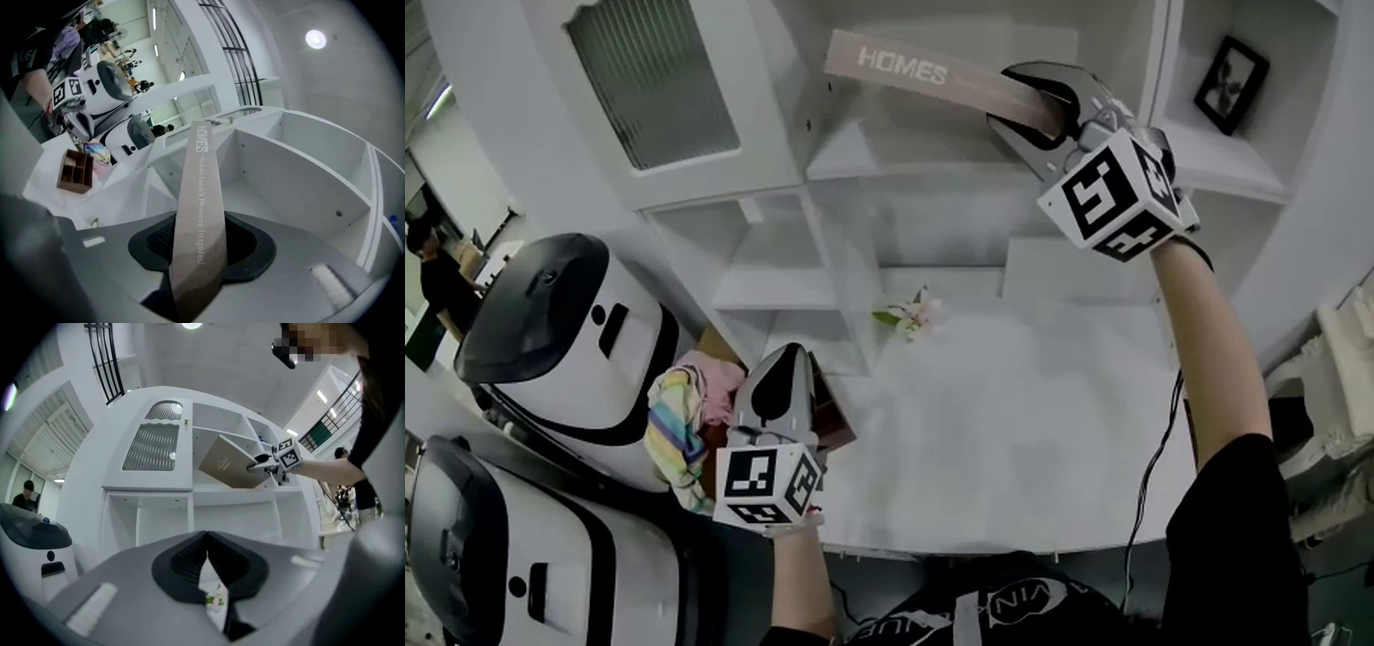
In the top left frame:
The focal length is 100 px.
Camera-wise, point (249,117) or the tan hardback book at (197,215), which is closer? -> the tan hardback book at (197,215)
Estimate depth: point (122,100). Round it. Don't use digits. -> seventy-six centimetres
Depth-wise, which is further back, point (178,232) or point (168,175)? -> point (168,175)
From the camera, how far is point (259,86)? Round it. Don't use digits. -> one hundred ninety-four centimetres
